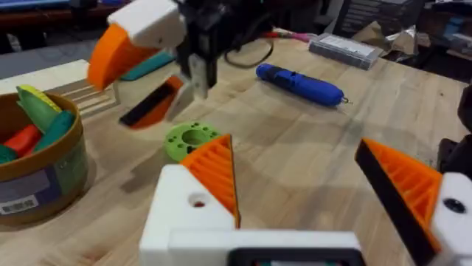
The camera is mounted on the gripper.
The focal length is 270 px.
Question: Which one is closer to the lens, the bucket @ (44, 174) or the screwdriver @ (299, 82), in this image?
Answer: the bucket

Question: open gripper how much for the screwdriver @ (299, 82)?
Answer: 43 mm

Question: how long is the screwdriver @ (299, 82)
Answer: 225 mm

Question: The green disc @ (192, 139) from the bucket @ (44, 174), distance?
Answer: 212 mm

